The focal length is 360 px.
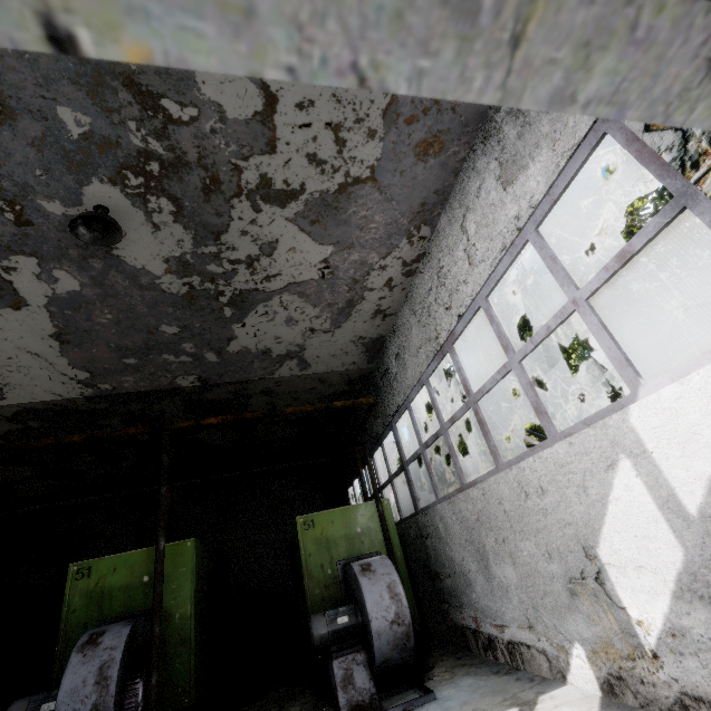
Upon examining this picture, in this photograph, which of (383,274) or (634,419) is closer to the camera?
(634,419)

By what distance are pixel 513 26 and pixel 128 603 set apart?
8.40m

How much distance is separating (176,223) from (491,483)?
21.1 feet

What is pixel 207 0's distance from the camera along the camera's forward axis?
25cm

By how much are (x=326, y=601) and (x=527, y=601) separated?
3523 mm

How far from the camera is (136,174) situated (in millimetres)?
4792

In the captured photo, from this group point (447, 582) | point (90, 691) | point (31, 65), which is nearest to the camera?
point (31, 65)

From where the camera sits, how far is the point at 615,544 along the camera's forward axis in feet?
12.3

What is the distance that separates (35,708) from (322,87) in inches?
347

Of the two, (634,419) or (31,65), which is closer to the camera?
(634,419)

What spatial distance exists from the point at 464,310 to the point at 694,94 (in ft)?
19.3

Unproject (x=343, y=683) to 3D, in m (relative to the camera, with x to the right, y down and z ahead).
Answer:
(-0.18, 4.84, 5.26)

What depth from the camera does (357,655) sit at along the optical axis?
5.52 metres

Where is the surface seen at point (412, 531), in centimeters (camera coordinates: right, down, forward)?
(147, 454, 919)

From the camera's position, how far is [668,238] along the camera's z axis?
657 cm

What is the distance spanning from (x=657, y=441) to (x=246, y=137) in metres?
5.75

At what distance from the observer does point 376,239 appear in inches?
262

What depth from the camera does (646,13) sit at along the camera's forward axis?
1.02 feet

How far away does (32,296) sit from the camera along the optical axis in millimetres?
6073

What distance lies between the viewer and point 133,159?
462 centimetres

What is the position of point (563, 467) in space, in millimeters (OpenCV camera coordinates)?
(2530, 1358, 4340)

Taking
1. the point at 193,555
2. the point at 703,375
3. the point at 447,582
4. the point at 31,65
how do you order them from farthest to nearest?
the point at 447,582 → the point at 193,555 → the point at 31,65 → the point at 703,375

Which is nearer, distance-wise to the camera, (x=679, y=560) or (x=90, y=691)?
(x=679, y=560)
